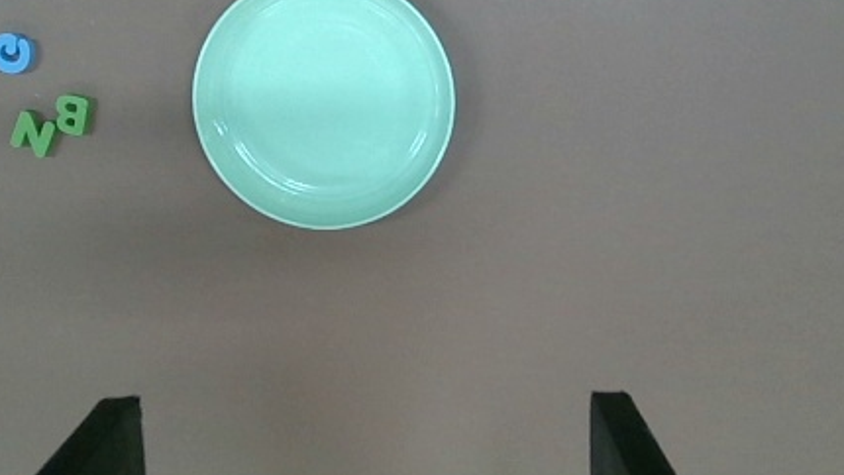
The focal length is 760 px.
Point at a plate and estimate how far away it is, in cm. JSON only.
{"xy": [322, 73], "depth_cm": 59.2}
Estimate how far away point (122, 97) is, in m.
0.601
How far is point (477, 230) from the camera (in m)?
0.616
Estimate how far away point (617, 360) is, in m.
0.634
